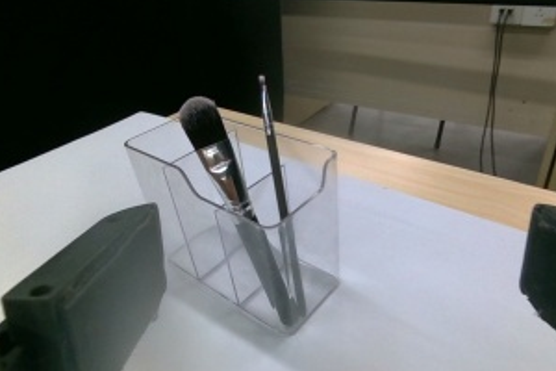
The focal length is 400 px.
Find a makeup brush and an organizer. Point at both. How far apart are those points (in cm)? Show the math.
Makeup brush: pixel (199, 115), depth ~ 20.3 cm
Organizer: pixel (265, 262), depth ~ 21.4 cm
Gap in the image plane ~ 8.2 cm
Depth gap = 21.4 - 20.3 = 1.1 cm
Distance = sqrt(gap in the image plane**2 + depth gap**2) = sqrt(8.2**2 + 1.1**2) = 8.3 cm
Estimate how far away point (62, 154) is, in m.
0.478
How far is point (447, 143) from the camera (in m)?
1.820
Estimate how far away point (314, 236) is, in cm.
22.8
